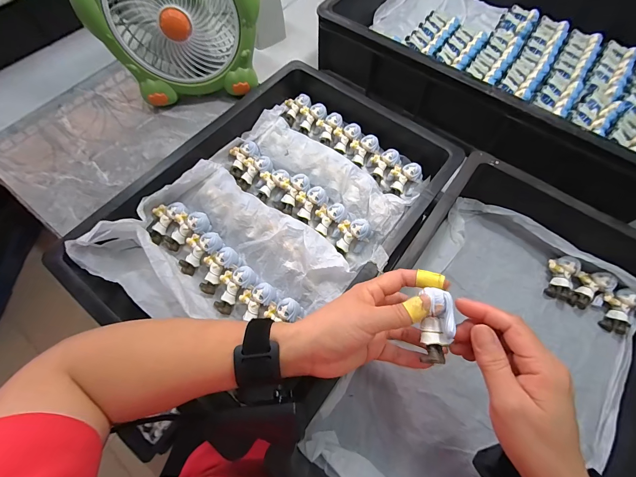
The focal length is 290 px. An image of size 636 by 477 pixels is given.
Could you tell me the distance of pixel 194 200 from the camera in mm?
424

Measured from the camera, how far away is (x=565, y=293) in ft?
1.300

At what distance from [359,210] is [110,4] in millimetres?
487

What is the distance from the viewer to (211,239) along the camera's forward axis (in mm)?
381

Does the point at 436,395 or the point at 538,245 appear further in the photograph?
the point at 538,245

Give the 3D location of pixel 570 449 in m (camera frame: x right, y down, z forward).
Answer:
(0.167, 0.139, 0.195)

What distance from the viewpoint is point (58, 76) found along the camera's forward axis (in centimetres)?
68.3

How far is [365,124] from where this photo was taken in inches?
19.50

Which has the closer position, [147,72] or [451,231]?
[451,231]

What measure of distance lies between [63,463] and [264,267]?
0.785ft

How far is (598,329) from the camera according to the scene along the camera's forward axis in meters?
0.387

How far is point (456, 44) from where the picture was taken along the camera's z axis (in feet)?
1.819

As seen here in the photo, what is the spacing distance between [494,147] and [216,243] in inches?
17.36

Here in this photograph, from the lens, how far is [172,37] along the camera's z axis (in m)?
0.446

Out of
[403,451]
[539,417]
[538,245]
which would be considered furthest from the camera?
[538,245]

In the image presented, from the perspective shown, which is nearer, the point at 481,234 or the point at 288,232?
the point at 288,232

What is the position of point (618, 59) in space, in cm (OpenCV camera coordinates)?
(54.2, -32.3, 53.1)

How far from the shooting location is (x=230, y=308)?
1.203 feet

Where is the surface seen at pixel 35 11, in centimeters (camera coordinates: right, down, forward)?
(-66.7, -53.4, 69.5)

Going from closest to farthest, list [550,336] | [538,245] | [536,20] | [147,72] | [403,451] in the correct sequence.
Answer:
[403,451] → [550,336] → [538,245] → [147,72] → [536,20]

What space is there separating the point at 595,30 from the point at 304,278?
2.360 feet

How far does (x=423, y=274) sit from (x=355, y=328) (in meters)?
0.087

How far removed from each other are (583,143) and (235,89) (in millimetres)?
540
